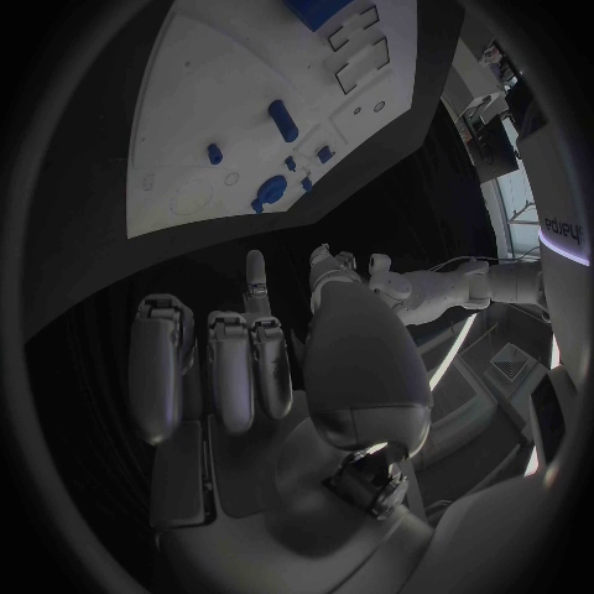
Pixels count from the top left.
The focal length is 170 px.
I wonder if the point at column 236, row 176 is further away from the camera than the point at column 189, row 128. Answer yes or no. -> yes
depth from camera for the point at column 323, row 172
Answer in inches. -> 14.0 in
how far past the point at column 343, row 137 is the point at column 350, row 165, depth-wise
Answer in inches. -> 5.7 in
